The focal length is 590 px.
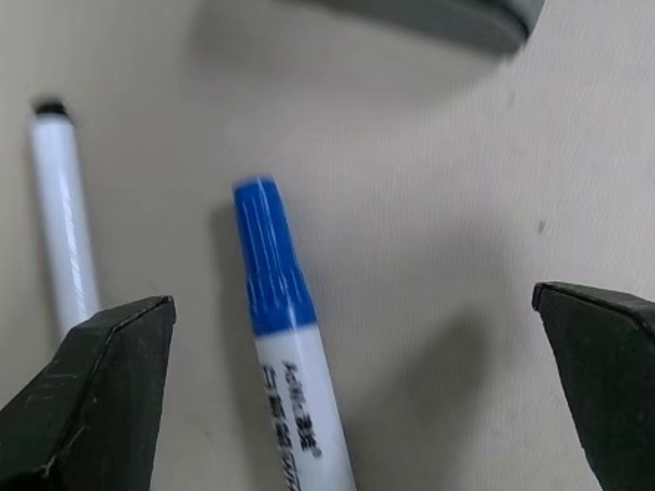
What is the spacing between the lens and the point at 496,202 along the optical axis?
0.128m

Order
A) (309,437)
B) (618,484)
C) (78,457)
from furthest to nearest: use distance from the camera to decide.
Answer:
(309,437) > (618,484) > (78,457)

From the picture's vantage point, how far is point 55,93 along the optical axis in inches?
5.69

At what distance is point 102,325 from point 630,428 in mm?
73

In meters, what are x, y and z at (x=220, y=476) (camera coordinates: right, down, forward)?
(-0.025, 0.054, 0.134)

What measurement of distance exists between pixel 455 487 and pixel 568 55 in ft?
0.316

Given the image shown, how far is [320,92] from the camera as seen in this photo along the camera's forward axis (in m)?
0.133

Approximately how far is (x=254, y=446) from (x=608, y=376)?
81 mm

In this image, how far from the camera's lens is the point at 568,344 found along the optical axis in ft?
0.316

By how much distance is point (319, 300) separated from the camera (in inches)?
5.22

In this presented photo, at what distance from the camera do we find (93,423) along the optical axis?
6.5 cm

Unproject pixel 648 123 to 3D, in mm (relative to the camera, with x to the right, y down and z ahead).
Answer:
(68, -26, 124)

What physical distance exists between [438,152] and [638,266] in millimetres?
48

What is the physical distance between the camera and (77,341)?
7.5cm

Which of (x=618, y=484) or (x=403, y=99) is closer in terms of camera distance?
(x=618, y=484)

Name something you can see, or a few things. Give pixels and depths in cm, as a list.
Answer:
- black-capped marker [67,213]: 13.9 cm
- blue marker [283,375]: 12.0 cm

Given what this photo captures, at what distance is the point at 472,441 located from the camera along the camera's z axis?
0.125 m

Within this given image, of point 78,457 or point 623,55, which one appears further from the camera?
point 623,55
